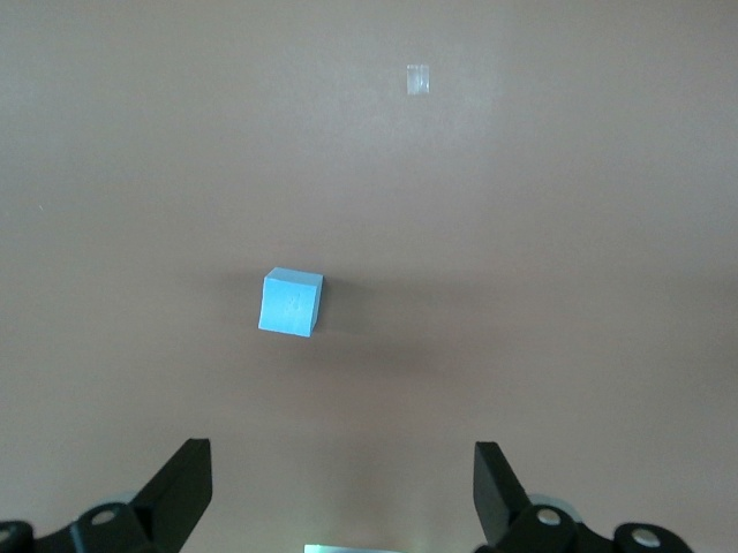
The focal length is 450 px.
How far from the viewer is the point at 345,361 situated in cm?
57.3

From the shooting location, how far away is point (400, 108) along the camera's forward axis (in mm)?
500

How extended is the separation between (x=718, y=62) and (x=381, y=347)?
496 mm

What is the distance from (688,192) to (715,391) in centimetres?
26.4

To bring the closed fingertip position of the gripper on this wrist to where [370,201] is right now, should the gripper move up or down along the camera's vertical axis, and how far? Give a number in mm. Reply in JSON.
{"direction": "up", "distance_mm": 157}

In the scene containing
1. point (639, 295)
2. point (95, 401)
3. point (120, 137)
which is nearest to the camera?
point (120, 137)

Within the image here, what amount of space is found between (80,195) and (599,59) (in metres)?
0.615

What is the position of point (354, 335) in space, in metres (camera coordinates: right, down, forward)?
(-0.023, 0.069, 0.565)

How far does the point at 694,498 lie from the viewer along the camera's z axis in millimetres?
613

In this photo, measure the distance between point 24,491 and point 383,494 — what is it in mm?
504

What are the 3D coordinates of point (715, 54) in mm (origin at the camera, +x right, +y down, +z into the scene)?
(373, -247, 483)

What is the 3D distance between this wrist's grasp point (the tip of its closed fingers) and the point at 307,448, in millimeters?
475

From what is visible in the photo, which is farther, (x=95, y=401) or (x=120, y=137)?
(x=95, y=401)

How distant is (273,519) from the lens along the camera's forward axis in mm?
631

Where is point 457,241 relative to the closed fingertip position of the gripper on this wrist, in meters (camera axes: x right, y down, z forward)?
(0.111, -0.110, 0.371)

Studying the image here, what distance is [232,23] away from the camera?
482 millimetres

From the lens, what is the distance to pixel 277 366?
576 millimetres

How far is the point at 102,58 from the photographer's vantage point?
49.2 centimetres

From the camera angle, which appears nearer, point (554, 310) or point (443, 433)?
point (554, 310)

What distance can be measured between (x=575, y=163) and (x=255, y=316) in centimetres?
42.4

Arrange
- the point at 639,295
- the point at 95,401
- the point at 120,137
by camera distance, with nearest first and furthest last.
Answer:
the point at 120,137
the point at 639,295
the point at 95,401

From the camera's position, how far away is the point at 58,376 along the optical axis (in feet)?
1.913

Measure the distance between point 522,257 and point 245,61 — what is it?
390 mm

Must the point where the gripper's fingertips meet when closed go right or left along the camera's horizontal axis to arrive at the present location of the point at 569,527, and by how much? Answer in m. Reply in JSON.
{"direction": "right", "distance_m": 0.055}

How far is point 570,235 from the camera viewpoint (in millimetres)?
531

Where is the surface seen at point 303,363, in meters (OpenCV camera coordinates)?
(-0.088, 0.105, 0.575)

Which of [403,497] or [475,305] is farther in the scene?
[403,497]
